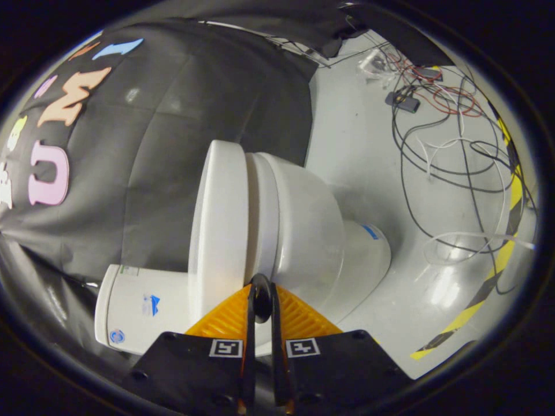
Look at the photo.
Q1. What's the depth of the black wall @ <163, 150> in this frame?
A1. 53.2 cm

Q2. What depth does the camera see the bare floor @ <354, 150> at?
A2. 55.7 cm

Q3. The point at <137, 258> is how far from the camera?
A3. 57.0 cm

Q4. how far away is the black wall @ <163, 150> from the tank @ <138, 312>
A4. 56.8 cm

Q5. What is the Euclidean distance between the point at <188, 100> and the bare floor @ <354, 150>?
A5. 60.7 cm

